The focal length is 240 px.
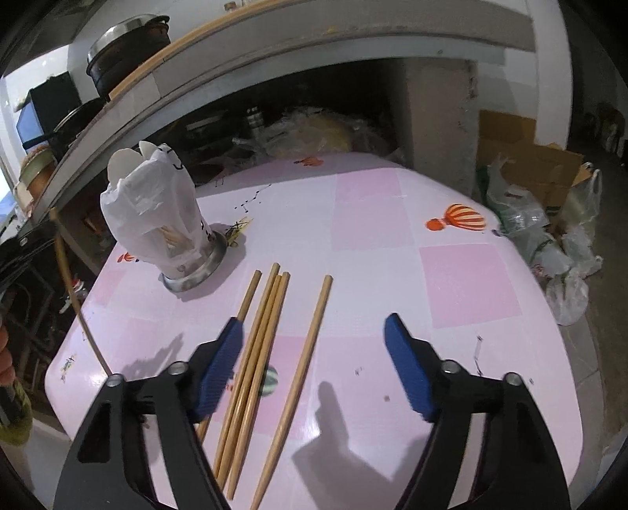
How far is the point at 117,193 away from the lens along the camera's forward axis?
6.96 inches

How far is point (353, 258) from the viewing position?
0.853 feet

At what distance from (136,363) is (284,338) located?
0.208 m

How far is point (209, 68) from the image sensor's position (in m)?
0.241

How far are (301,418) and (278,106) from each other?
0.836 m

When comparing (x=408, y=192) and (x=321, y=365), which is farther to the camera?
(x=408, y=192)

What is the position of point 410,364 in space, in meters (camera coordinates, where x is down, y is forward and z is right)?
(0.041, 0.081, 0.038)

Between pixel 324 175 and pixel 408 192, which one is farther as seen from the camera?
pixel 324 175

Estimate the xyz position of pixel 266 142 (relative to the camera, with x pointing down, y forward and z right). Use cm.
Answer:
(-25.3, 47.9, -9.7)

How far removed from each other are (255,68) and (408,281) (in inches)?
14.36

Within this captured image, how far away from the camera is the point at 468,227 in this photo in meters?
0.245

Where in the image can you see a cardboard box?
(522, 164)

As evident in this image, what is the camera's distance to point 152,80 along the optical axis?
24.6 centimetres

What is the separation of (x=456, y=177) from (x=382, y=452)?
45.1cm

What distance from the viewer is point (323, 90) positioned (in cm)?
63.7

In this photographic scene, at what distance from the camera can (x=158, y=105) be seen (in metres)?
0.282

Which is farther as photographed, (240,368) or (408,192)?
(408,192)

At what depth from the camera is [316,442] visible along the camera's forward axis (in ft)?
0.471
